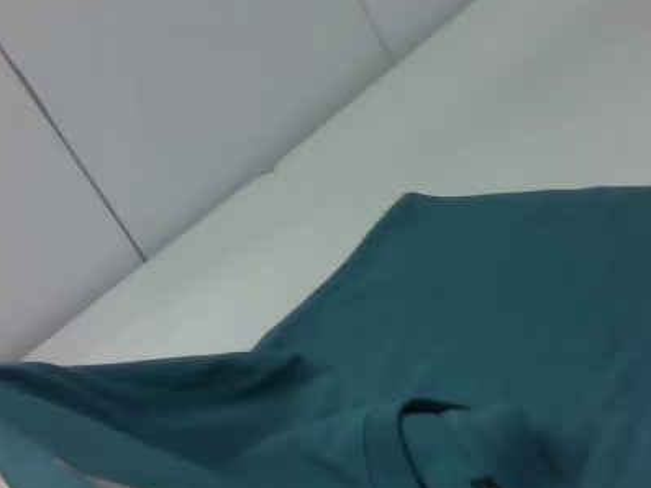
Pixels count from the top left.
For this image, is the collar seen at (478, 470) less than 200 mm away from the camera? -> No
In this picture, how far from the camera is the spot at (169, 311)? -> 867 mm
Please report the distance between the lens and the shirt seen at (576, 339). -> 523 mm
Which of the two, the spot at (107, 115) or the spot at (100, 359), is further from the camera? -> The spot at (107, 115)
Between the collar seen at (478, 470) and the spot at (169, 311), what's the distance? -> 455 mm
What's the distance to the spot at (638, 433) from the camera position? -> 449 mm
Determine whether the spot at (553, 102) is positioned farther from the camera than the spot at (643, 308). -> Yes
